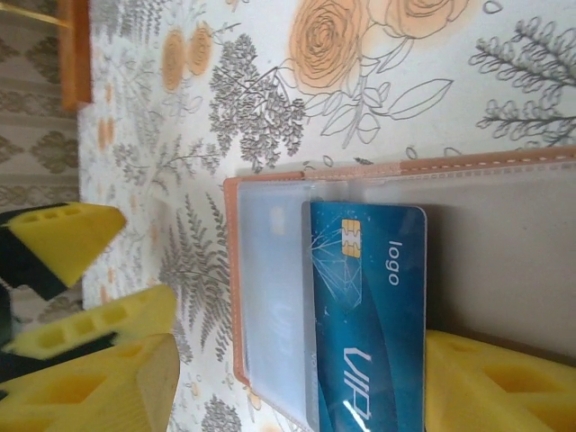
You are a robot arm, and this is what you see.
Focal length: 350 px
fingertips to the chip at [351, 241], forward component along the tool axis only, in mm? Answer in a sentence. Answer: The chip at [351, 241] lies ahead of the gripper tips, along the gripper axis, by 23 millimeters.
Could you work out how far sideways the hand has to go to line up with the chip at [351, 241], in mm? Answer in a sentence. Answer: The lateral offset of the chip at [351, 241] from the gripper fingertips is 17 millimeters right.
